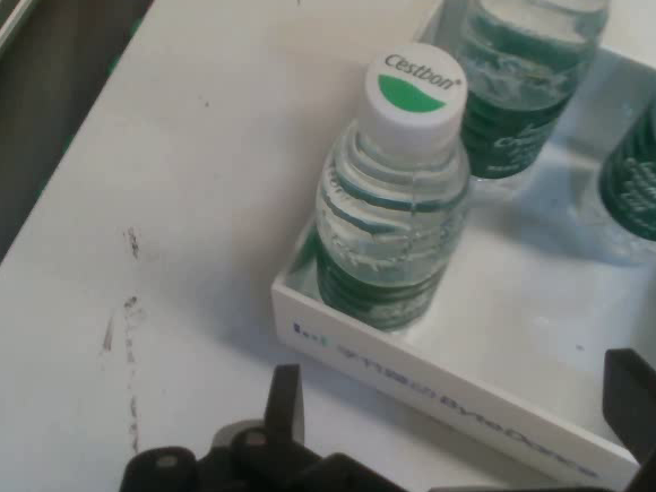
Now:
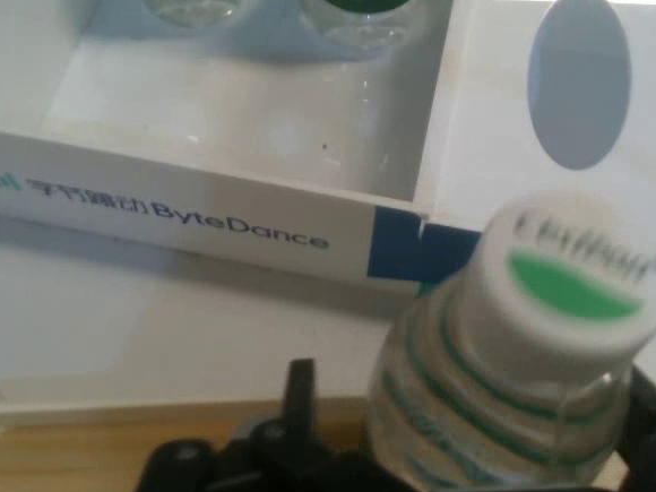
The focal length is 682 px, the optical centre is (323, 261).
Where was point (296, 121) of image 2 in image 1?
[556, 315]
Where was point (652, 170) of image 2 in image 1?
out of view
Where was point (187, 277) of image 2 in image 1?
[439, 449]
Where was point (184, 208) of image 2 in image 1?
[473, 409]
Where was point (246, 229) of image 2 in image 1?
[520, 437]
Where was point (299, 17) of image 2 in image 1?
[570, 209]
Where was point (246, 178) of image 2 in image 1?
[558, 421]
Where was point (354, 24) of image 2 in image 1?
[635, 243]
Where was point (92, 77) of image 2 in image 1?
hidden
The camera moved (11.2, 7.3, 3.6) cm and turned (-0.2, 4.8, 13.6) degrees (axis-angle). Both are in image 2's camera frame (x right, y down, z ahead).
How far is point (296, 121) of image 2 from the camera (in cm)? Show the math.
Same point in image 1: (556, 315)
Lens distortion: small
With the camera's turn undone = (556, 315) rotated by (0.2, -4.8, -13.6) degrees = (500, 263)
Parallax in x = 500 − 296 = 204 px
Pixels from centre = 500 − 323 = 177 px
Depth = (focal length × move right − pixels from centre × move ahead) ÷ parallax = (682 × 11.2 − 177 × 3.6) ÷ 204 = (7638.4 − 637.2) ÷ 204 = 7001.2 ÷ 204 = 34.3 cm
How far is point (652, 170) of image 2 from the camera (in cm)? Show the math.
Same point in image 1: out of view, so can't triangulate
Estimated depth ≈ 33.8 cm
